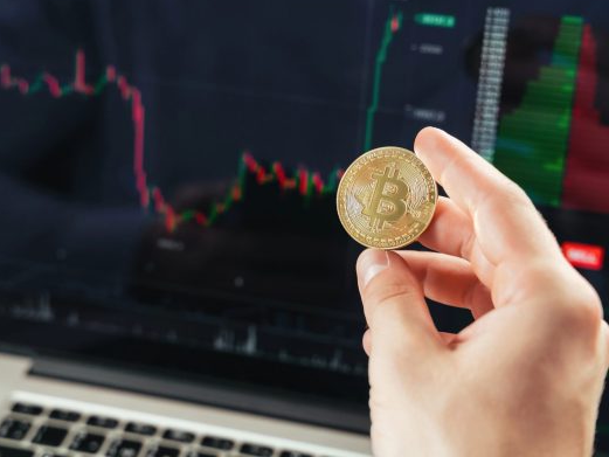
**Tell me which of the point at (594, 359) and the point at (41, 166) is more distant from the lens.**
The point at (41, 166).

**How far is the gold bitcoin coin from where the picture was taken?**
21.3 in.

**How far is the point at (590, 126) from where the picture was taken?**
24.4 in.

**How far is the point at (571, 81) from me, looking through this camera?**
24.3 in.

